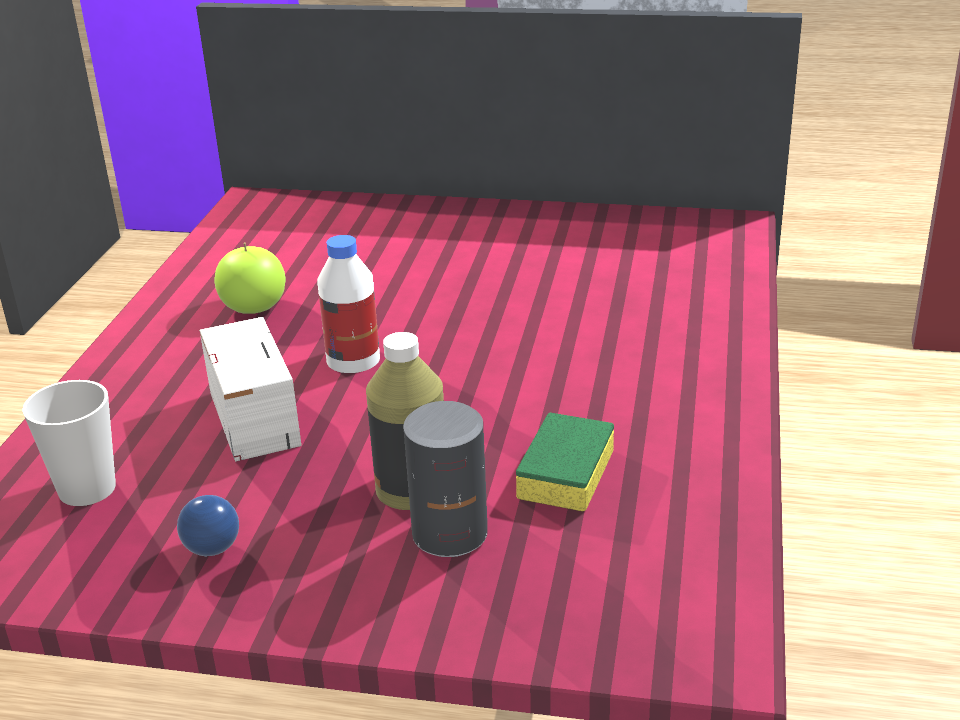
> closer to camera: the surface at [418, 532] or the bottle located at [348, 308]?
The surface at [418, 532].
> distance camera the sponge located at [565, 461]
44.2in.
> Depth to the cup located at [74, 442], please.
43.3in.
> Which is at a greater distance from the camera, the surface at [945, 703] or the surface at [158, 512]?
The surface at [945, 703].
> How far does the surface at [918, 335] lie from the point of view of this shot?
98.6in.
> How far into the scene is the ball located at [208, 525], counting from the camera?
41.2in.
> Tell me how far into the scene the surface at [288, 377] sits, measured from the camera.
46.3in.
